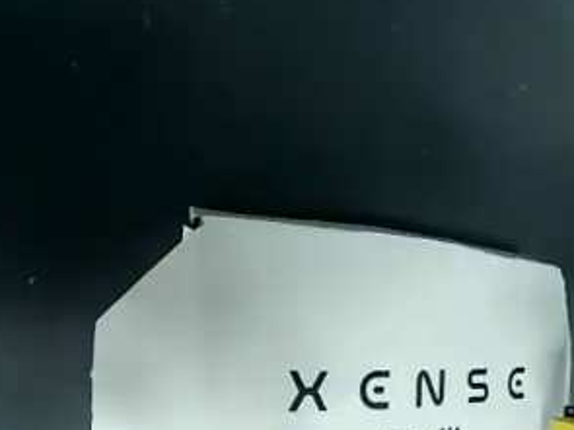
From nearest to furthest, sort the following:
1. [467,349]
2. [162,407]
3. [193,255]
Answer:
[162,407], [193,255], [467,349]

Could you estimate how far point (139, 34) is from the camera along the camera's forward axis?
6.60 inches

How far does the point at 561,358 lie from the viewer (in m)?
0.193

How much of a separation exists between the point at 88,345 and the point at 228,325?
9.5 centimetres

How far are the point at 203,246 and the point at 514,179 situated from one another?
0.620 ft

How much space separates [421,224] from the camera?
21.5 cm

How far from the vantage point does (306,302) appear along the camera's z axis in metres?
0.156

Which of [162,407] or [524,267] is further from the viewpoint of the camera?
[524,267]

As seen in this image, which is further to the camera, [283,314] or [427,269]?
[427,269]

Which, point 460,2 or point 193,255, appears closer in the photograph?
point 193,255

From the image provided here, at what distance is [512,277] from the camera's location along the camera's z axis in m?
0.192

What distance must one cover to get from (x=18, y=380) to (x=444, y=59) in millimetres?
294

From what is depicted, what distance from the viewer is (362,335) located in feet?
0.521

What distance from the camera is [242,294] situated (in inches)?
5.92

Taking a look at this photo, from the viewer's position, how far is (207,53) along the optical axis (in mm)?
176

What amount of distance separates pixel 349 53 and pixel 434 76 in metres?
0.049

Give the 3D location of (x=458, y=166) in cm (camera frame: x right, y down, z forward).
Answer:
(9.5, -3.1, 21.4)

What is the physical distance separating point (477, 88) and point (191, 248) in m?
0.179

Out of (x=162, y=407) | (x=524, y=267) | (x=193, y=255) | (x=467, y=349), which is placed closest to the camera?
(x=162, y=407)

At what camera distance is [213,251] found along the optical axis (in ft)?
0.504

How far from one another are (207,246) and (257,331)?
3.8 cm

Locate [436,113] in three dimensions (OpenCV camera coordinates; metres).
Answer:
(0.080, -0.057, 0.206)

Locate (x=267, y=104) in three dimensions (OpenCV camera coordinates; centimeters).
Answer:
(-0.8, -5.2, 18.6)
